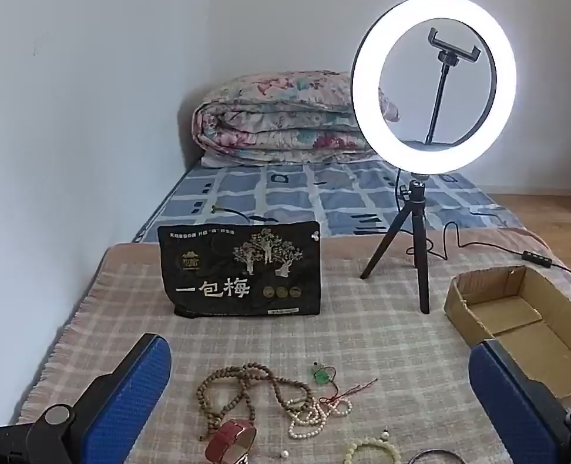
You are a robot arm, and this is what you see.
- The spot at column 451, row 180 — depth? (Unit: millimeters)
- 1163 mm
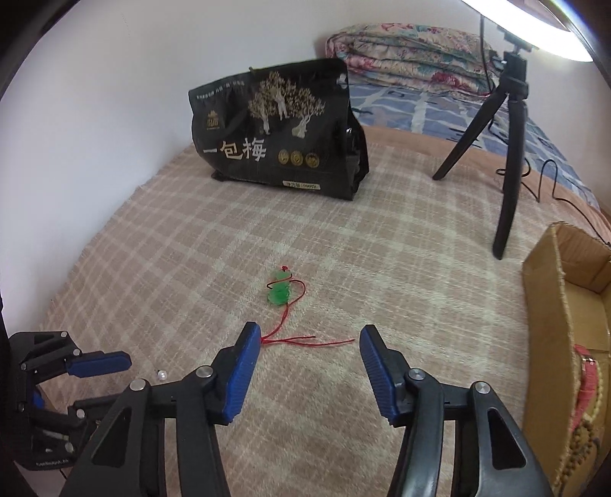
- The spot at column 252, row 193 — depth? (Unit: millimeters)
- 281 mm
